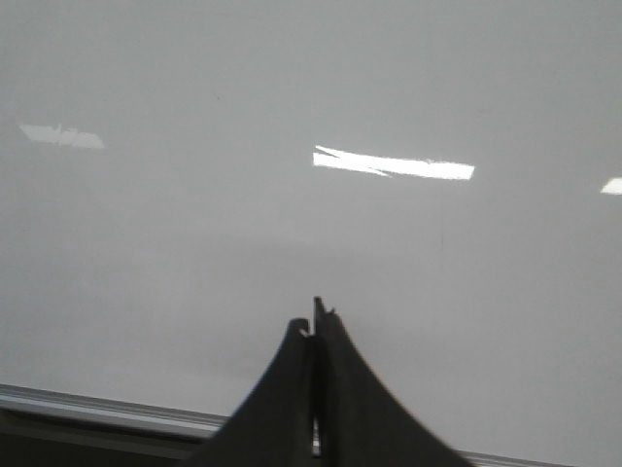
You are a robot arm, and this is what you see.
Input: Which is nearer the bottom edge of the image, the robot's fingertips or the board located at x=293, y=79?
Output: the robot's fingertips
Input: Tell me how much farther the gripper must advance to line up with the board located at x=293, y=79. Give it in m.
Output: 0.267 meters
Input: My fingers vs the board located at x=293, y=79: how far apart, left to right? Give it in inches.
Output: 0.6 inches left
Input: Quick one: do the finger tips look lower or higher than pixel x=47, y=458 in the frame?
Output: higher
